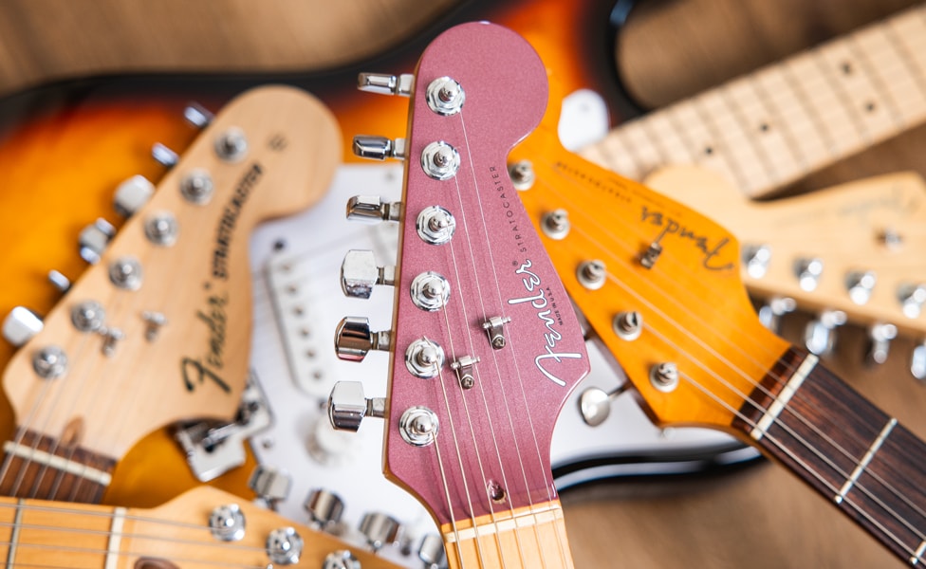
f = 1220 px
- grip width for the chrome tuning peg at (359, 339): 1.6 centimeters.
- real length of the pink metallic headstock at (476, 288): 19.1 centimeters.
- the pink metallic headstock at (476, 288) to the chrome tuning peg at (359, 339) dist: 5.3 centimeters.
